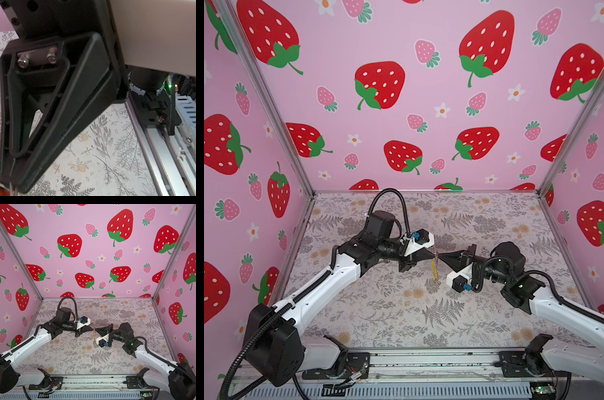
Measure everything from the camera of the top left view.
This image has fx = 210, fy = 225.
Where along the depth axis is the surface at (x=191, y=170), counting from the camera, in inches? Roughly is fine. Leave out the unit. 17
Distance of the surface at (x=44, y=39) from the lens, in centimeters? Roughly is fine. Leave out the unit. 12
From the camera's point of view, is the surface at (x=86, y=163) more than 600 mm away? nope
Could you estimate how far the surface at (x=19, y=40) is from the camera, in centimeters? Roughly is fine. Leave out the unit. 13
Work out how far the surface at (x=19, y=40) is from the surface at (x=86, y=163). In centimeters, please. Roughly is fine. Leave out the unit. 29
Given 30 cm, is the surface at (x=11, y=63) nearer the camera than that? yep
